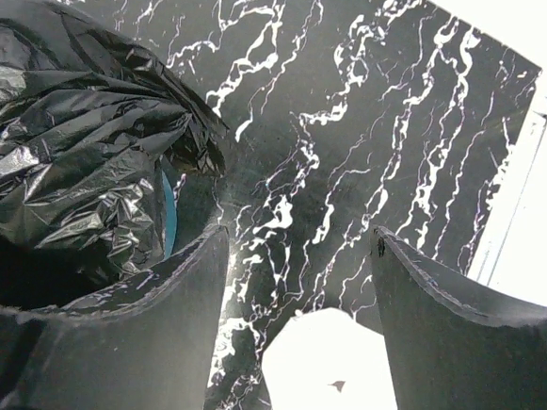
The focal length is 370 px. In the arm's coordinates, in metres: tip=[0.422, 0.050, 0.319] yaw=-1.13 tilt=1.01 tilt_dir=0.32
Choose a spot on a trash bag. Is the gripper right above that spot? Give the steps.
Trash bag: pixel (95, 110)
Where the gripper would land: (259, 235)
Error right in the picture: about -0.089 m
Error up in the picture: about 0.057 m
Picture right, in the arm's axes = (cos(yaw), sin(yaw)) = (cos(-1.13), sin(-1.13)) = (0.427, -0.904)
Picture up, in the arm's axes = (-sin(yaw), cos(yaw)) = (0.904, 0.427)
Move = error right * picture right + error up * picture up = -0.089 * (0.427, -0.904) + 0.057 * (0.904, 0.427) = (0.014, 0.105) m
Goal = tip + move = (0.422, 0.050) + (0.014, 0.105) = (0.436, 0.155) m
Length of the move = sqrt(0.014^2 + 0.105^2) = 0.106 m
Lined up (within 0.02 m)? 0.106 >= 0.02, so no
